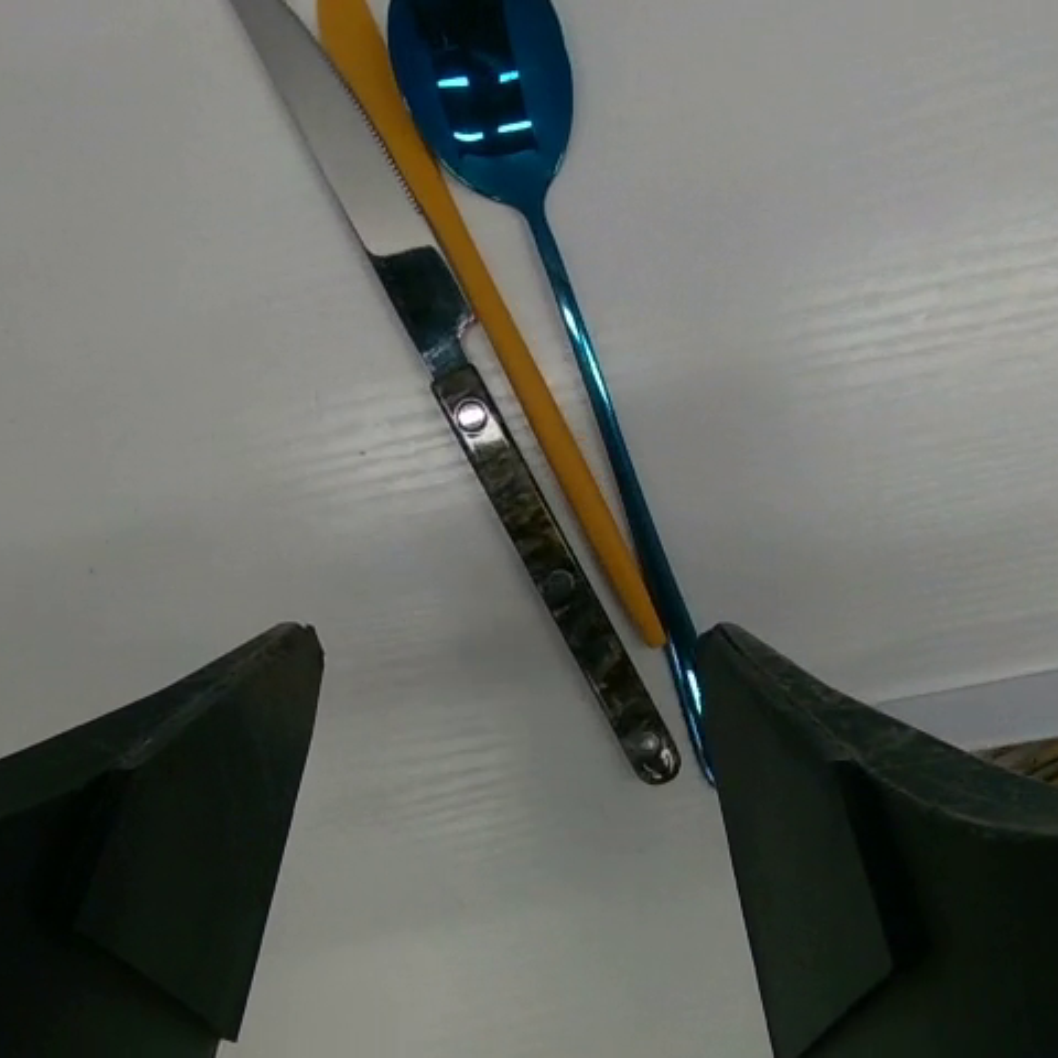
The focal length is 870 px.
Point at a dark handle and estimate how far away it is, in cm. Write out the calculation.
Position in the image: (530, 530)
Endpoints: (451, 374), (667, 781)
Apparent size = sqrt((667 - 451)**2 + (781 - 374)**2) = 461 px
Real size ~ 11.7 cm
Distance = focal length * real size / apparent size = 870 * 11.7 / 461 = 22.1 cm
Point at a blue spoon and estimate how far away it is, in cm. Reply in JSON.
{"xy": [486, 89], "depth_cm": 19.7}
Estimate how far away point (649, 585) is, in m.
0.221
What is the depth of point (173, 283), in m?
0.221
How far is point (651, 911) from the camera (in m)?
0.231
